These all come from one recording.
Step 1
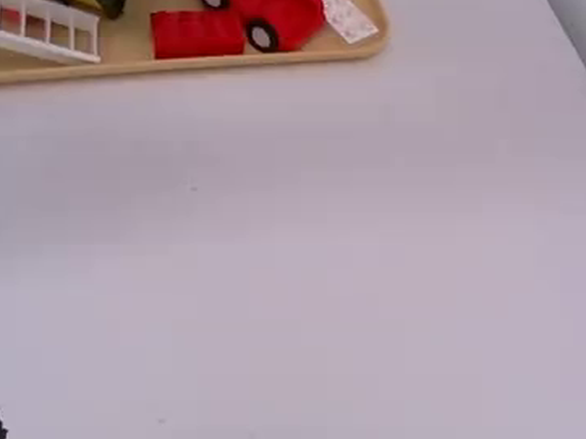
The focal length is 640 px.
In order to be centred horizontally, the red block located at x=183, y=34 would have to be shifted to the right.
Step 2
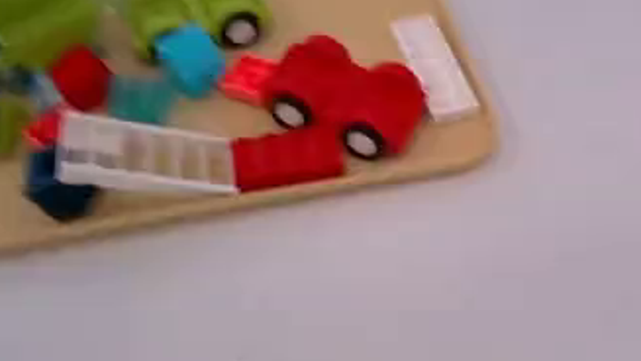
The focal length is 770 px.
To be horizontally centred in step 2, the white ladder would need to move right.
